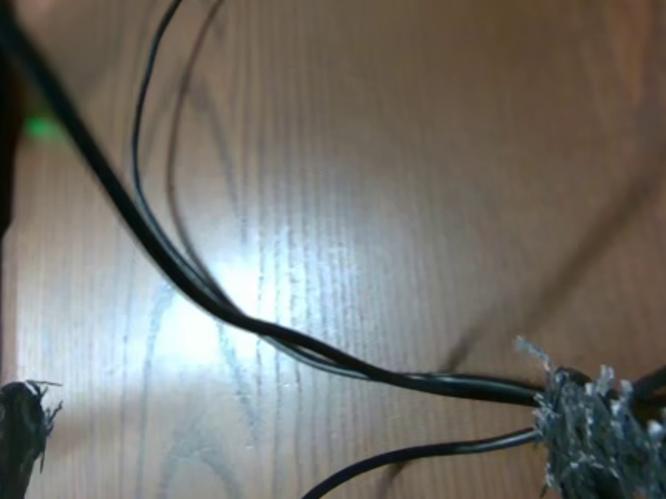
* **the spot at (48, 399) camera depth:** 30.3 cm.
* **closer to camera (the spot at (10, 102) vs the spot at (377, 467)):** The spot at (377, 467).
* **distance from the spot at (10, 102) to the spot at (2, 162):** 4.8 cm.
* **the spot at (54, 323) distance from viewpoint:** 30.9 cm.
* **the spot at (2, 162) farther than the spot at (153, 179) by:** 5.5 cm.
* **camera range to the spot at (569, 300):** 20.9 cm.
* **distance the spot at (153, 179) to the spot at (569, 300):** 22.7 cm.
